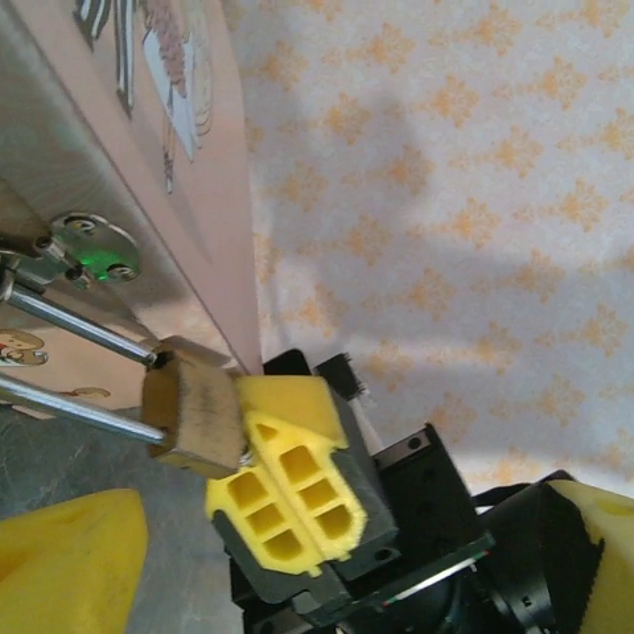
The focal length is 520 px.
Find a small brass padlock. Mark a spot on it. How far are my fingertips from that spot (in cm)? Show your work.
Where the fingertips would meet: at (344, 510), depth ~ 9.4 cm
Small brass padlock: at (190, 415), depth ~ 11.8 cm
Forward = object depth - fingertip depth = 11.8 - 9.4 = 2.4 cm
Right of the fingertips ~ -3.5 cm
Down from the fingertips ~ -1.3 cm
Total distance = sqrt(forward**2 + right**2 + down**2) = sqrt(2.4**2 + (-3.5)**2 + (-1.3)**2) = 4.4 cm
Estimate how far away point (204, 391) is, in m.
0.127
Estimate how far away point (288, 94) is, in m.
0.594
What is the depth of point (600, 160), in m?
0.583
